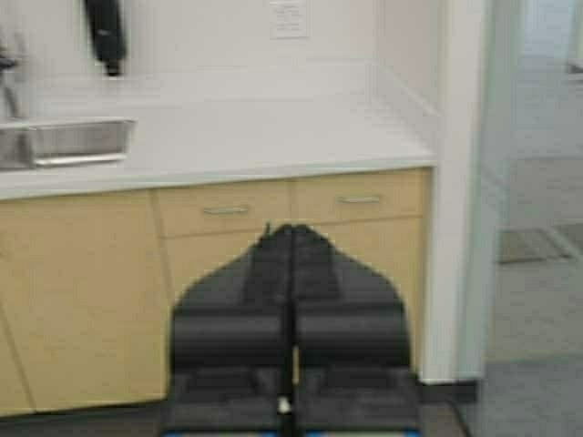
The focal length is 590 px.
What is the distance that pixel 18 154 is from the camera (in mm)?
1611

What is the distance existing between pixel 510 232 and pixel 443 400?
64.4 cm

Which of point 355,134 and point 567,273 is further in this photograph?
point 355,134

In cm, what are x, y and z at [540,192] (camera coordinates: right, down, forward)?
(43.8, -2.8, 114.2)

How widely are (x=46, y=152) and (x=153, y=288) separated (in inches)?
22.04

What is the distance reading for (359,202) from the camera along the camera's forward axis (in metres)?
1.411

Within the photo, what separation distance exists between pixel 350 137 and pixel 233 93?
1.614 feet

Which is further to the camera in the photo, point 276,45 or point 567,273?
point 276,45

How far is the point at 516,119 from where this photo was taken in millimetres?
1196

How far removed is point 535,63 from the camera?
43.82 inches

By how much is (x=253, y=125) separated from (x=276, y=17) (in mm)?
367

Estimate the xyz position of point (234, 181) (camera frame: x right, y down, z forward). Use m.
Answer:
(-0.188, -0.057, 1.340)

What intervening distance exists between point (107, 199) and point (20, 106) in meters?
0.585

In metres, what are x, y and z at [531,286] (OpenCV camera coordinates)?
(0.452, 0.168, 1.230)

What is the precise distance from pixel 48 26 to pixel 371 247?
1.086m

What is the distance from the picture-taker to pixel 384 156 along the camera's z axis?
1.356m

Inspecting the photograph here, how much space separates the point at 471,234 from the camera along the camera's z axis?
1443 mm

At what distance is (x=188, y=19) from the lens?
5.501 ft

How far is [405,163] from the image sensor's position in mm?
1364

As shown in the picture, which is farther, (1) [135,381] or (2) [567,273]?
(1) [135,381]

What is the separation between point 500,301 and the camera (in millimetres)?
1390
